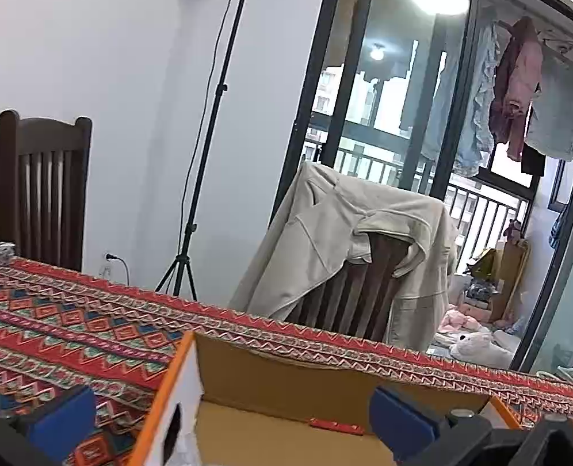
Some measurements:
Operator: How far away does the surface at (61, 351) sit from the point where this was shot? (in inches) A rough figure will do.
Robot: Depth: 15in.
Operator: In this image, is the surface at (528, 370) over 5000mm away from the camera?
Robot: no
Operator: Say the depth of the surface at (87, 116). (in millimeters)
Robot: The depth is 1070mm.
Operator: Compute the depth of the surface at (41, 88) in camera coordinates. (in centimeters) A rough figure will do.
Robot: Roughly 79cm.
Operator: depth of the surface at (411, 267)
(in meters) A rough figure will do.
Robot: The surface at (411, 267) sits about 1.16m away.
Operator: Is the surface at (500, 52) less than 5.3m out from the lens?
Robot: yes
